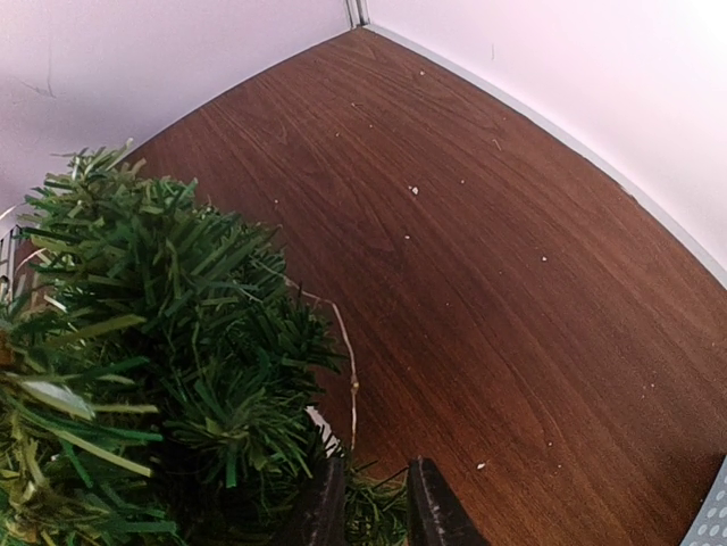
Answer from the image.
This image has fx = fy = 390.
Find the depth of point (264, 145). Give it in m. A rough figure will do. Roughly 0.44 m from the viewpoint.
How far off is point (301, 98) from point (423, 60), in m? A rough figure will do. approx 0.18 m
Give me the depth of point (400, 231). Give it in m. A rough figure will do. 0.35 m from the camera.
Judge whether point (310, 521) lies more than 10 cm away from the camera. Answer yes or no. No
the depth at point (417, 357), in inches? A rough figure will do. Depth: 11 in.
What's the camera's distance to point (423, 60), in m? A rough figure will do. Looks like 0.49 m.
